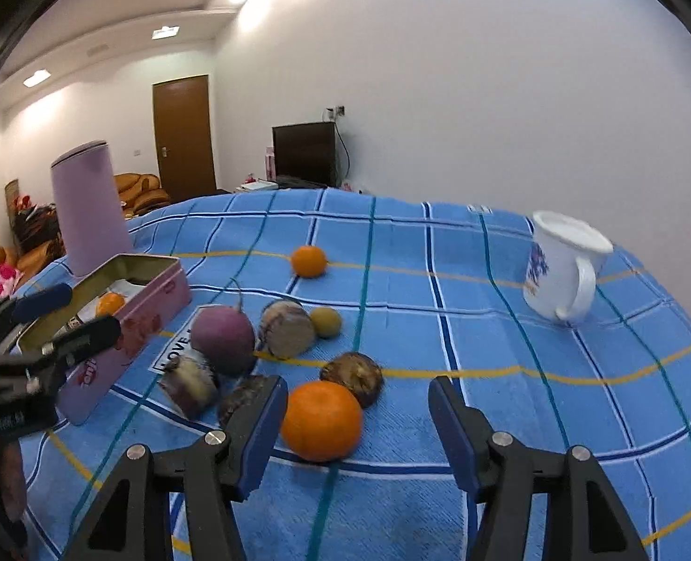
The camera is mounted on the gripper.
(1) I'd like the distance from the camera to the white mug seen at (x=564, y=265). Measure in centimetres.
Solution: 21.8 cm.
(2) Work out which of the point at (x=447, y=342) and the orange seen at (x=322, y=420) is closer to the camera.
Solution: The orange seen at (x=322, y=420).
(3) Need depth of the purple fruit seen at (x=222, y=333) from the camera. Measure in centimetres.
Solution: 18.4 cm.
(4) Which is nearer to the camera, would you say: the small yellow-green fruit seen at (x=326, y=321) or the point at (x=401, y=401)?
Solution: The point at (x=401, y=401).
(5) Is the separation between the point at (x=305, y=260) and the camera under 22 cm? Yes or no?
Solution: No.
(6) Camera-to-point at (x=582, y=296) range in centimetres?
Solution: 19.3 cm.
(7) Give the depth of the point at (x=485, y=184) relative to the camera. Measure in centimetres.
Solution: 114.6 cm.
